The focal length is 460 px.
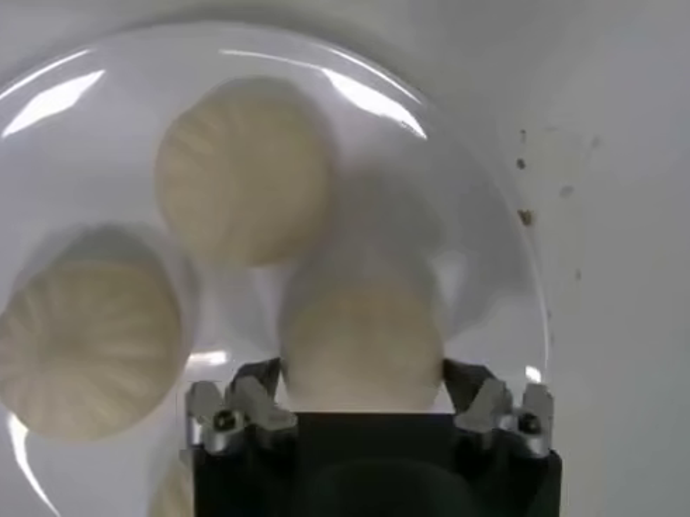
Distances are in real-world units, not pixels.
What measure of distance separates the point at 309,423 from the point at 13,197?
0.175 m

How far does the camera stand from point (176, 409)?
0.798ft

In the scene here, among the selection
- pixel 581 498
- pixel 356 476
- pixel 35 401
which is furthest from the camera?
pixel 581 498

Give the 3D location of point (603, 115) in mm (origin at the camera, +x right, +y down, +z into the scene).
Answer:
(145, -80, 258)

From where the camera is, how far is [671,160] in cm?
26.3

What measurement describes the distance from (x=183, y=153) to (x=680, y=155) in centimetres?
27.3

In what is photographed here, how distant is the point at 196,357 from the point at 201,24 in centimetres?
16.2

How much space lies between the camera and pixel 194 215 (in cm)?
21.6

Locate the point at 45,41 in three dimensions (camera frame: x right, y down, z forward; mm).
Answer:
(-145, -105, 219)

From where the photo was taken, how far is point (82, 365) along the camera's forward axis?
0.656ft

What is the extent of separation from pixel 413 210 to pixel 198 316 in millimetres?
121

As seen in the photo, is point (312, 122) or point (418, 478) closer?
point (418, 478)

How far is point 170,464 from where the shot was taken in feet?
0.776

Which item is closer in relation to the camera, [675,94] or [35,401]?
[35,401]

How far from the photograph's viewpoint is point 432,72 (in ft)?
0.799

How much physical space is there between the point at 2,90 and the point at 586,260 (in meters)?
0.309

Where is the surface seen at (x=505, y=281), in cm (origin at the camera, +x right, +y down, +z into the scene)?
(8.5, 1.2, 24.4)

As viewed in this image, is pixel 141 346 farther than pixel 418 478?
Yes

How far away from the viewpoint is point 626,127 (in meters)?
0.259

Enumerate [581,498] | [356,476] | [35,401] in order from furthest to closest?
[581,498], [35,401], [356,476]

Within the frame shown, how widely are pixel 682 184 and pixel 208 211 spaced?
10.34 inches

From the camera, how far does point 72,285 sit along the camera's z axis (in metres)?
0.204

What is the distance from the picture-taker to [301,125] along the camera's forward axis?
0.224m
